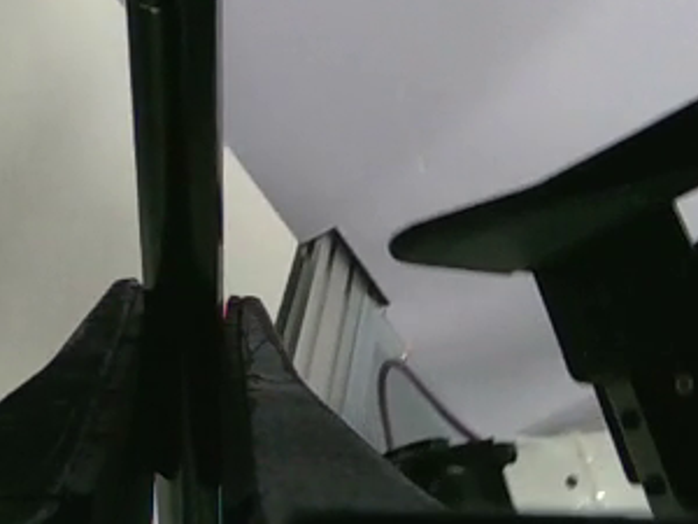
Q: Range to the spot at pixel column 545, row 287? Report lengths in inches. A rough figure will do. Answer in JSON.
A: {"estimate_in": 13}
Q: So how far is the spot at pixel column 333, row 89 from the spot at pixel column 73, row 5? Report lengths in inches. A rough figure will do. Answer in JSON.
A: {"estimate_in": 9}
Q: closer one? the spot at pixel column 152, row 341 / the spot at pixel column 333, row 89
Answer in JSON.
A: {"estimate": "spot at pixel column 152, row 341"}
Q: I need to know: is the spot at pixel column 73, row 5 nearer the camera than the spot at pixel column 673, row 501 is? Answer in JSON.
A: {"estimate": false}
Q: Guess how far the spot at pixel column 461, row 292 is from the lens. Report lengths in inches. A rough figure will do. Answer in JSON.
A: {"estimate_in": 36}
